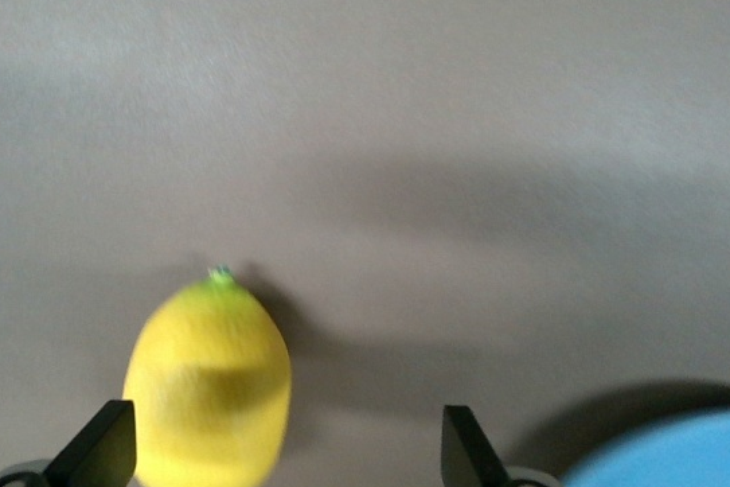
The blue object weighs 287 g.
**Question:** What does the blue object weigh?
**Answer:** 287 g

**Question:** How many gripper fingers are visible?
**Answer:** Two

**Question:** how far till the fingertips are even with the lemon near <207, 392>
Measure in mm. No need to be exact. Return JSON.
**Answer:** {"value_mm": 12}

**Question:** Where does the lemon near <207, 392> lie vertically with respect to the gripper's line of approach, according to the wrist camera, in mm? No need to be exact. Return JSON. Use signs: + is down.
**Answer:** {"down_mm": -8}

**Question:** Which way should I jog the tool to line it up with the lemon near <207, 392>, left or right? Return JSON.
**Answer:** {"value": "left"}

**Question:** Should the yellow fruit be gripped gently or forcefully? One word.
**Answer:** Gently

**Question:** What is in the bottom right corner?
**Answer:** A blue rounded object, partly visible

